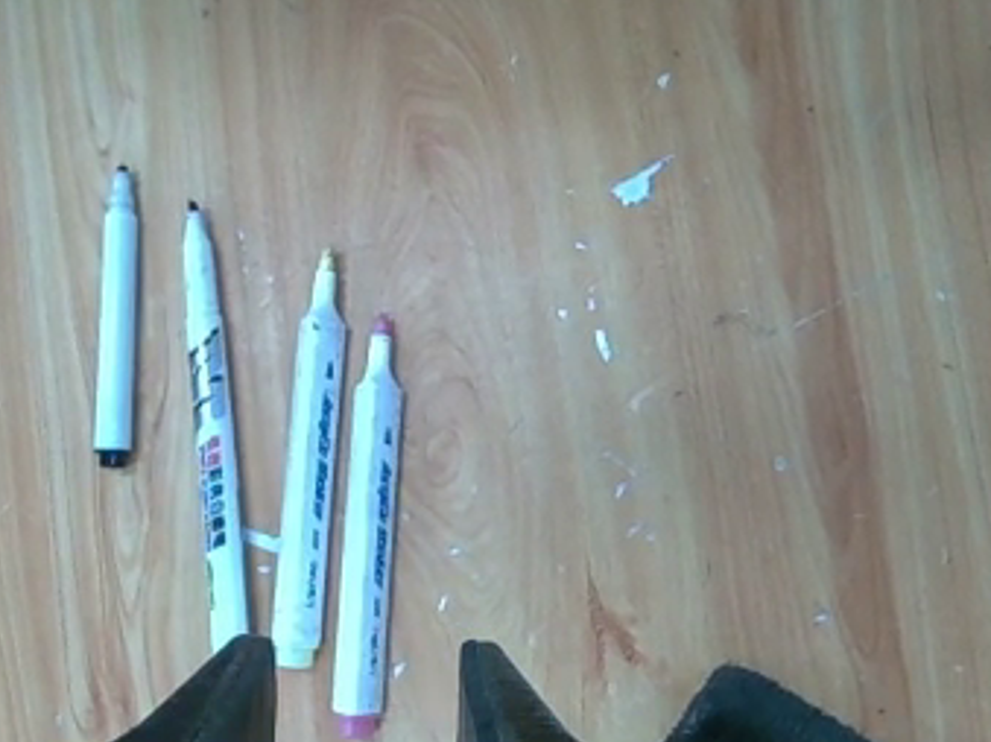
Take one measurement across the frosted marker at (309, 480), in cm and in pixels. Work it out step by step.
Actual size: about 11.1 cm
Edges: (295, 668), (328, 251)
Apparent size = sqrt((328 - 295)^2 + (668 - 251)^2) = 418 px
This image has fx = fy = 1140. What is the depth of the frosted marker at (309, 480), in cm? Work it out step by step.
Depth = focal length * actual size / apparent size = 1140 * 11.1 / 418 = 30.3 cm
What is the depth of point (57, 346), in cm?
32.6
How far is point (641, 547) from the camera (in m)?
0.292
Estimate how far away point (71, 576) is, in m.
0.323
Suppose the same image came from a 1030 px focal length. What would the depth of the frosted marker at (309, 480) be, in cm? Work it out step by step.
Depth = focal length * actual size / apparent size = 1030 * 11.1 / 418 = 27.4 cm
